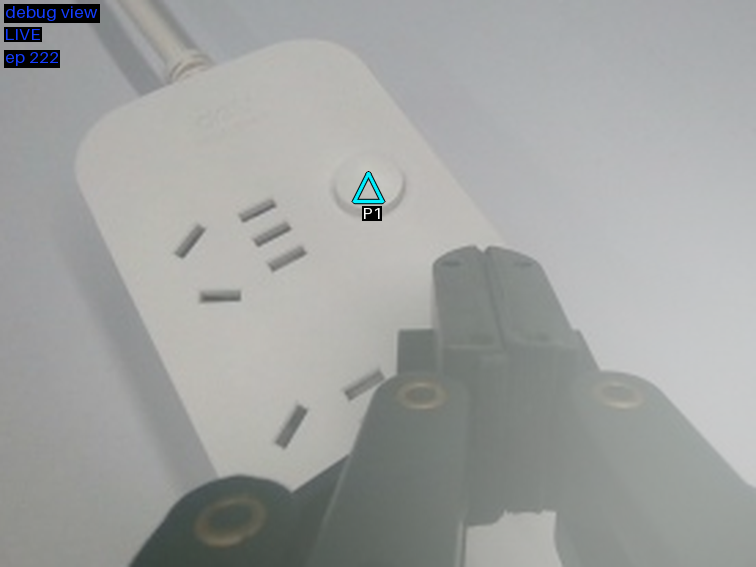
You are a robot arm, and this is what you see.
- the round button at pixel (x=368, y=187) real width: 15 mm
